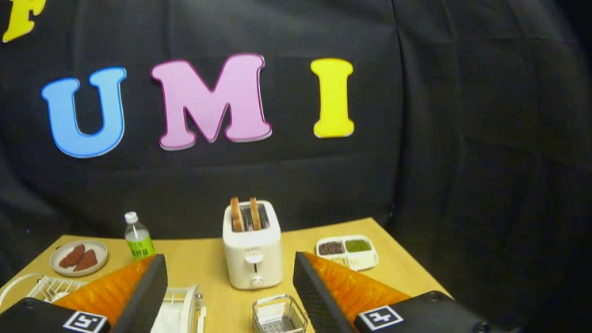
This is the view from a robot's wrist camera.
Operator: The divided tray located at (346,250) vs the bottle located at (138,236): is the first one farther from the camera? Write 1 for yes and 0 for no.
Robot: 1
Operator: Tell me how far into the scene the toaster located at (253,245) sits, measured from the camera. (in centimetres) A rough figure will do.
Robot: Approx. 48 centimetres
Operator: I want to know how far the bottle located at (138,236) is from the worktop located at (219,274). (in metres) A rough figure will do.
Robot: Approx. 0.23 metres
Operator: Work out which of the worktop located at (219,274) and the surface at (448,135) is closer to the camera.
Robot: The worktop located at (219,274)
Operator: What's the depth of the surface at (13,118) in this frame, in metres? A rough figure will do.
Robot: Approx. 0.48 metres
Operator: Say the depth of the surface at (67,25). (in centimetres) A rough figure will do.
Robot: Approx. 48 centimetres
